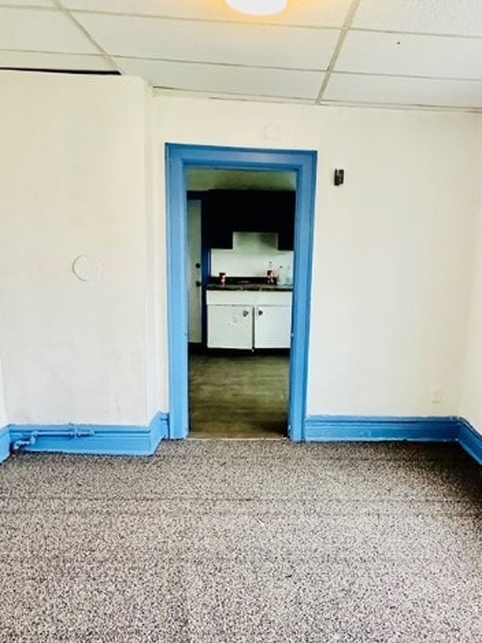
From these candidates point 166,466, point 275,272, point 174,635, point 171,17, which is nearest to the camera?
point 174,635

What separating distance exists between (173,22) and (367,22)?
2.80 feet

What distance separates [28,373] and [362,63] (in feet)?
9.25

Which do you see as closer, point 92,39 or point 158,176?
point 92,39

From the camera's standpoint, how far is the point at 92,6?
7.23ft

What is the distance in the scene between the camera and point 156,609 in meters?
1.96

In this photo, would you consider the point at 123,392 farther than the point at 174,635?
Yes

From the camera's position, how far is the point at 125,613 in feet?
6.38

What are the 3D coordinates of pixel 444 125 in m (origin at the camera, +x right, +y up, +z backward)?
(1.44, 1.37, -3.37)

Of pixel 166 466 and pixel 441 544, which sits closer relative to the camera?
pixel 441 544

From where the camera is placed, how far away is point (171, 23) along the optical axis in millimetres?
2292

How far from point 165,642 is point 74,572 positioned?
629mm

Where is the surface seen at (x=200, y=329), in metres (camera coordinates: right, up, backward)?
(-0.54, -0.14, -7.03)

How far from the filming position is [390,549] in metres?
2.30

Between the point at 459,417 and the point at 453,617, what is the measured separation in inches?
79.5

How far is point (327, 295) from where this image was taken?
357 cm

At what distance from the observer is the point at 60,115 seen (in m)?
3.21

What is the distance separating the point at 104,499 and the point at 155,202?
198 cm

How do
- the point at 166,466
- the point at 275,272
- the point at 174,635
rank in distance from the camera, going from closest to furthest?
1. the point at 174,635
2. the point at 166,466
3. the point at 275,272

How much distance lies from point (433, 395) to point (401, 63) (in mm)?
2294

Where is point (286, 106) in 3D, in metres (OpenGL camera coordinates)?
(0.33, 1.47, -3.41)

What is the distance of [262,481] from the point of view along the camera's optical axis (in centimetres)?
304

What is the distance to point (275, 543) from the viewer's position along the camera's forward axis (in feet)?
7.83
